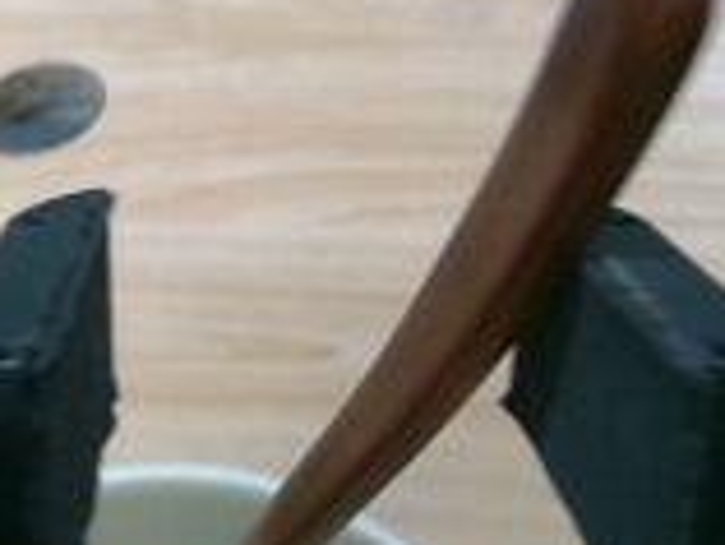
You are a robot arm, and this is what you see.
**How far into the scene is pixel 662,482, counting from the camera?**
7.8 centimetres.

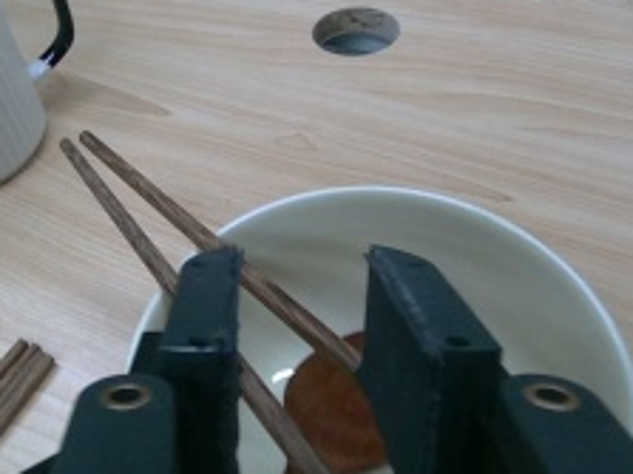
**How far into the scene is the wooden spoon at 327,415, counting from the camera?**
17.4 centimetres.

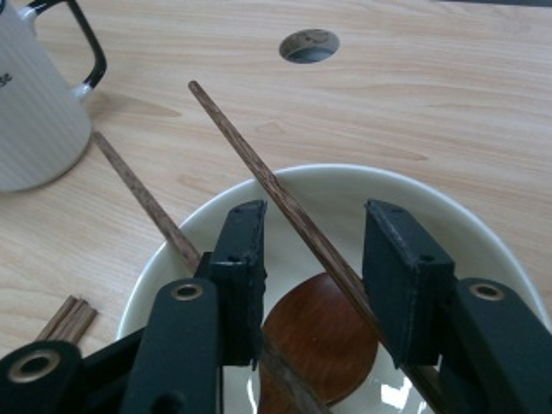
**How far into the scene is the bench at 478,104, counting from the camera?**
23.8 centimetres.

